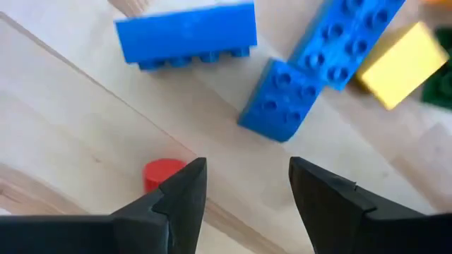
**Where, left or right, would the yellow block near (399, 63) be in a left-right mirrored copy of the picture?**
left

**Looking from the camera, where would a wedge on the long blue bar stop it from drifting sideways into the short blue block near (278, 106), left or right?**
right

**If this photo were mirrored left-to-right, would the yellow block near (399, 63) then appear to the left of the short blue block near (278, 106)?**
yes

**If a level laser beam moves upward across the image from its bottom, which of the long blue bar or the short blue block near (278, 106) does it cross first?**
the short blue block

